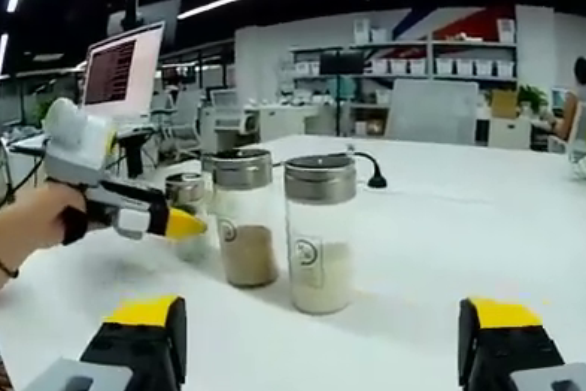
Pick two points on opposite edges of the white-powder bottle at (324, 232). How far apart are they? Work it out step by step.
Physical span ~ 4.7 cm
Edge pixels: (287, 232), (349, 232)
Span in pixels = 349 - 287 = 62 px
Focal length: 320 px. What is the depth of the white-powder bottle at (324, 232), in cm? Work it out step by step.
Depth = focal length * physical span / span in pixels = 320 * 4.7 / 62 = 24.3 cm
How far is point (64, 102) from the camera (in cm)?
20.8
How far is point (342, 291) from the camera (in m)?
0.237
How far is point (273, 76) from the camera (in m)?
5.609
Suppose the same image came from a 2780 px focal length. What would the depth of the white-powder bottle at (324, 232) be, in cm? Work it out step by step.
Depth = focal length * physical span / span in pixels = 2780 * 4.7 / 62 = 210.7 cm
